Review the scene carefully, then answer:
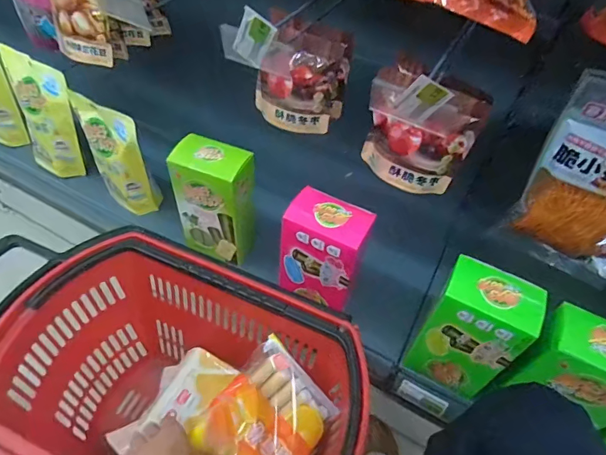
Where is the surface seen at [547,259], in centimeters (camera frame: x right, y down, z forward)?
(37.0, 4.8, 63.6)

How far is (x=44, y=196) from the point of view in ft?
3.139

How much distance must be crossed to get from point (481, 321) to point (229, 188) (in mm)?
411

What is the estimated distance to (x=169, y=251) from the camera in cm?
62.2

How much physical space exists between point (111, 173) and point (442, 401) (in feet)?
2.407

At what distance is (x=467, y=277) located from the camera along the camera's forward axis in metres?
0.558

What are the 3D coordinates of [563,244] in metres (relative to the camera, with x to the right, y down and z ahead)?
(0.372, 0.025, 0.600)

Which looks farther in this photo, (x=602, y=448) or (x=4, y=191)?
(x=4, y=191)

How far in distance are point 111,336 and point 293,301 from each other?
0.344m

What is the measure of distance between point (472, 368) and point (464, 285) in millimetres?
155

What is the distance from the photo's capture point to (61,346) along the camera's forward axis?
0.629 metres

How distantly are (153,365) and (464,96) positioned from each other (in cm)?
71.8

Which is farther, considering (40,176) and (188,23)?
(40,176)

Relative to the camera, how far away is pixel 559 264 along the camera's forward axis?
0.628 metres

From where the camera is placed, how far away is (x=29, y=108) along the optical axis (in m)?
0.849

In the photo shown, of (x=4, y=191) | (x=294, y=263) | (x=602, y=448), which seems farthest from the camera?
(x=4, y=191)

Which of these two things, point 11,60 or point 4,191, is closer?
point 11,60

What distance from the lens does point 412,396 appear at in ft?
2.349

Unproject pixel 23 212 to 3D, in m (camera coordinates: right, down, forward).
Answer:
(-0.699, -0.037, 1.051)

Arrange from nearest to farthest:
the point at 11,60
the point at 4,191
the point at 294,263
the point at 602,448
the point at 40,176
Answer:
the point at 602,448
the point at 294,263
the point at 11,60
the point at 40,176
the point at 4,191

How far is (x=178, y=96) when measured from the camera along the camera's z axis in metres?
0.910

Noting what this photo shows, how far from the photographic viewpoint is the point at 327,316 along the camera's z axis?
23.34 inches

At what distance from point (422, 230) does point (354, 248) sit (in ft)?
1.321
